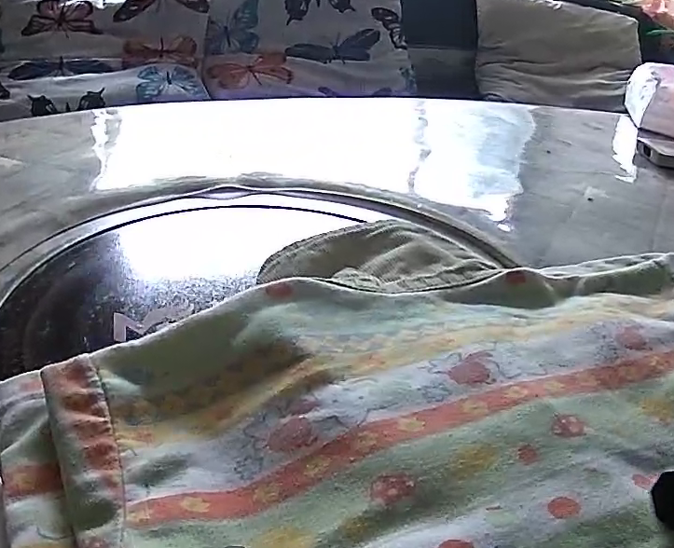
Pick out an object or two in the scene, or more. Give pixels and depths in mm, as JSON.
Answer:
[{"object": "cushioned bench", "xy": [199, 49], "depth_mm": 1762}, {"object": "olive garment", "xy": [377, 259], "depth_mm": 310}, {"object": "round dark inset", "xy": [88, 292], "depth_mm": 302}]

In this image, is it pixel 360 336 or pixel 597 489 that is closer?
pixel 597 489

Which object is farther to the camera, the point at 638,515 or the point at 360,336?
the point at 360,336

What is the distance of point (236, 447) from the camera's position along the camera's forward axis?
0.198 metres

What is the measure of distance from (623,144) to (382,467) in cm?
49.5

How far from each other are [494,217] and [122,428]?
26.1 cm

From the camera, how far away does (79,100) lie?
5.143ft

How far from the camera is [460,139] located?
20.61 inches

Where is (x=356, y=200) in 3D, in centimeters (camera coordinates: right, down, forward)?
(1.1, -4.3, 40.6)

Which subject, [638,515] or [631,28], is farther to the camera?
[631,28]

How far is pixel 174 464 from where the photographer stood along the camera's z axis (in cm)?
19.2

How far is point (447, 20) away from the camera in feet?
6.634

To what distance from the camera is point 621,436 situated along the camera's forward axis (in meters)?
0.202

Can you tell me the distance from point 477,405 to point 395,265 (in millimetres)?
103

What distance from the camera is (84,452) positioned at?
19.0 centimetres

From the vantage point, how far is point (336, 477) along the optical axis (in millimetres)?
183

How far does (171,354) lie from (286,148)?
27.4cm

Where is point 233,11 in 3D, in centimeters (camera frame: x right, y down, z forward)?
(-28.0, -71.6, 177.3)
